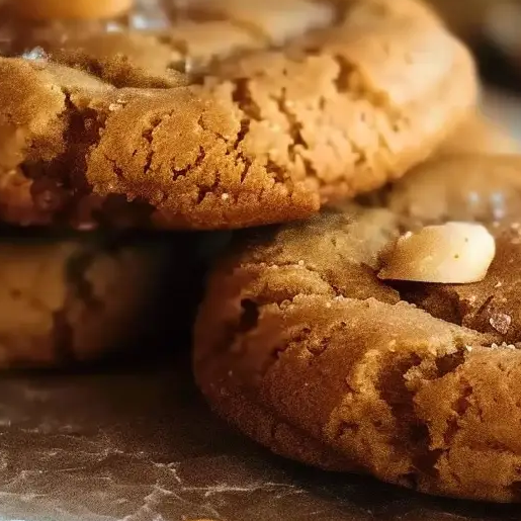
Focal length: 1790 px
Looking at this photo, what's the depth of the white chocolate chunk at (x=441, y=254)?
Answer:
192 millimeters
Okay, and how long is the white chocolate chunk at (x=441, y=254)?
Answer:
12 millimeters
